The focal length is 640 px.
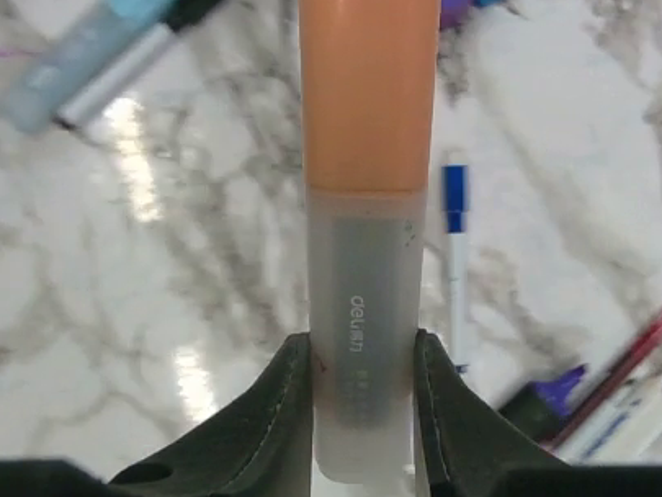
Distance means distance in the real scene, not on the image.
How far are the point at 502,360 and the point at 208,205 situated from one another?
0.556 ft

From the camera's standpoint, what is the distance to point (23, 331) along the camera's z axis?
0.337m

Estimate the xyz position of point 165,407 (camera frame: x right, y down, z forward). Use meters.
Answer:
(-0.084, 0.081, 0.334)

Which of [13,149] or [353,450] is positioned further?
[13,149]

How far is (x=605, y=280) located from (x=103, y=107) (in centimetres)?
26.9

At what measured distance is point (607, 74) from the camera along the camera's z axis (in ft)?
1.040

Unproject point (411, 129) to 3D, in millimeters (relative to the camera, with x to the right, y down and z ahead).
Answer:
(14, -21, 112)

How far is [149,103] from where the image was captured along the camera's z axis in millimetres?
330

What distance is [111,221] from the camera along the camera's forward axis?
1.092 feet

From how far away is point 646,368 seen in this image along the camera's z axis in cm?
31.8

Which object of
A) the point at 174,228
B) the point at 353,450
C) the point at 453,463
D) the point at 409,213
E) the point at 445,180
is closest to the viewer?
the point at 453,463

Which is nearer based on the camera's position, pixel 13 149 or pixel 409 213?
pixel 409 213

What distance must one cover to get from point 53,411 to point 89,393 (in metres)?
0.021

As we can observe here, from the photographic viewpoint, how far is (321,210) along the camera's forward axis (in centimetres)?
12.0

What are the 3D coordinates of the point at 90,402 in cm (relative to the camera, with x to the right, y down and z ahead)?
(-12.1, 7.9, 33.6)

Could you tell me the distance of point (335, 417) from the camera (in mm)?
143

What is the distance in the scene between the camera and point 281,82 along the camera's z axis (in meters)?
0.326

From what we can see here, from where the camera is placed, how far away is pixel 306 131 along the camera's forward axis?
0.115 meters

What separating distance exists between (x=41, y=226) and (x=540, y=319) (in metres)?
0.257

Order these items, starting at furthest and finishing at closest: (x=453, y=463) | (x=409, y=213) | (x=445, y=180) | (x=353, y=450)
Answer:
1. (x=445, y=180)
2. (x=353, y=450)
3. (x=409, y=213)
4. (x=453, y=463)

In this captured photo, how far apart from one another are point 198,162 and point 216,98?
0.108 ft

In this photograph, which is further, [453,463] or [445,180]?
[445,180]

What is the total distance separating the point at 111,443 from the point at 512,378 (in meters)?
0.208
